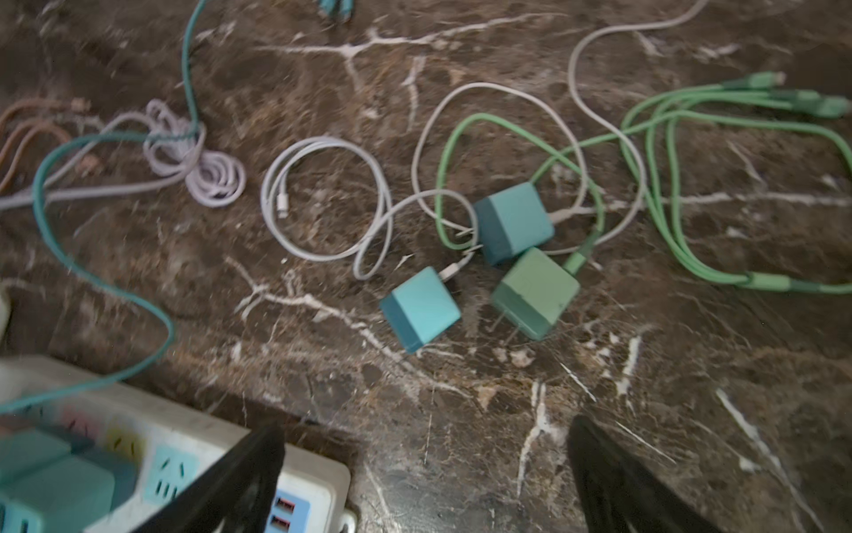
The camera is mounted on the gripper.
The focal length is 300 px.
Where would the green plug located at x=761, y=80 land, bottom or top, once the image is given a quarter-turn counterclockwise? Answer: top
Working leftmost-first in the camera view, which should be grasped before the other, the green plug or the long white power strip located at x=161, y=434? Answer: the long white power strip
Pulling the long white power strip to centre it in the picture: is the leading edge its right or left side? Answer: right
